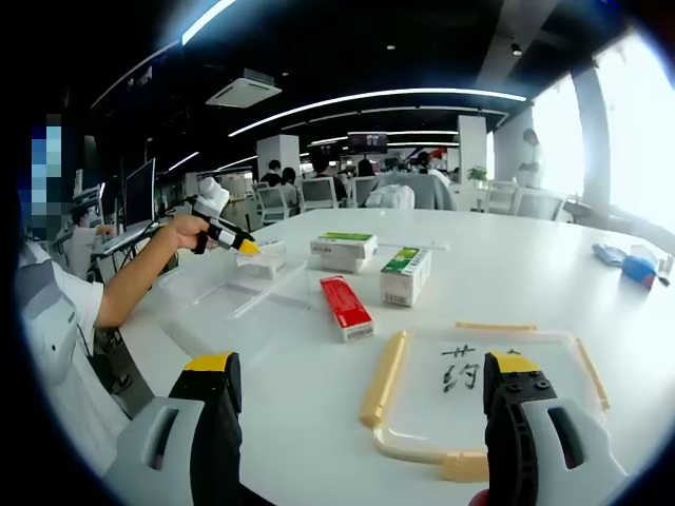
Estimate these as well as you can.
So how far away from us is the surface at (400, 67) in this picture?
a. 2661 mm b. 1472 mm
a
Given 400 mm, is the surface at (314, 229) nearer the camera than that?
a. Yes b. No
b
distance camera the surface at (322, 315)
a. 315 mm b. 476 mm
a
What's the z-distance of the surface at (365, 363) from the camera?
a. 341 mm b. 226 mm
b
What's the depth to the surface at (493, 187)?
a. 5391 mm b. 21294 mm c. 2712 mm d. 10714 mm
c
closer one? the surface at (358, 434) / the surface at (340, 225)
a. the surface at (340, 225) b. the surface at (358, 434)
b
